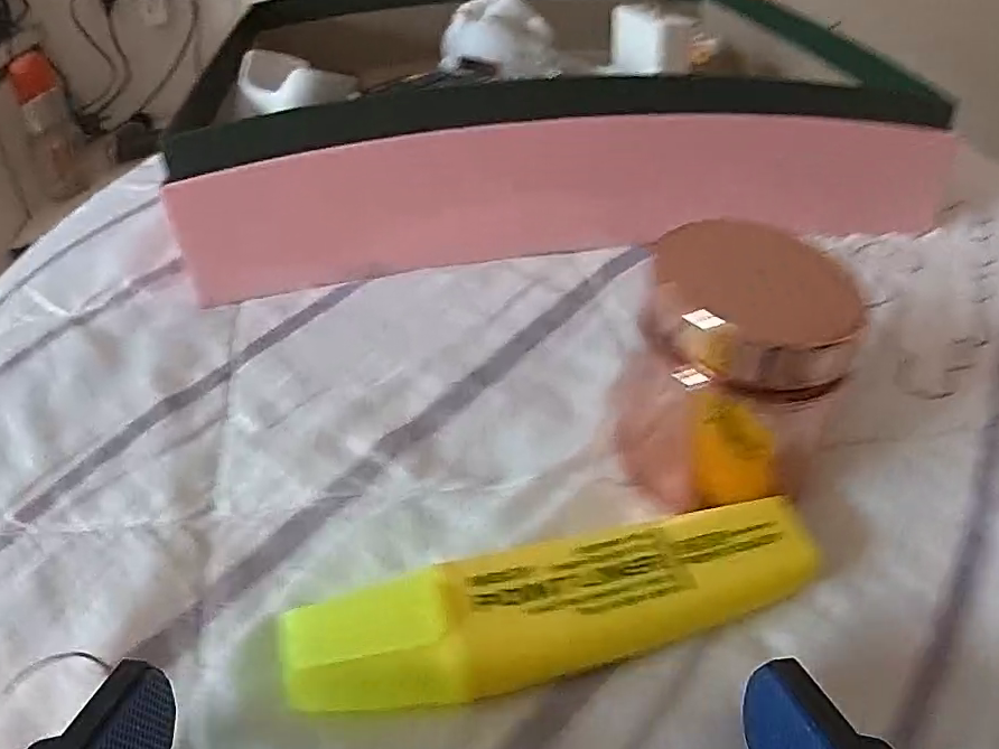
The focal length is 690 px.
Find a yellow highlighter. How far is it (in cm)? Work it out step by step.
Position in the image: (484, 627)
Edges: (534, 544), (565, 675)
Apparent size = sqrt((565 - 534)^2 + (675 - 544)^2) = 135 px
True size: about 2.4 cm
Depth = focal length * true size / apparent size = 690 * 2.4 / 135 = 12.3 cm
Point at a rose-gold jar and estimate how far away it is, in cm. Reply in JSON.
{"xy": [734, 380], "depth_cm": 11.5}
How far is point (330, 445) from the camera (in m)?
0.162
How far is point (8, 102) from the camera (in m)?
0.827
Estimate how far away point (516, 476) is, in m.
0.152
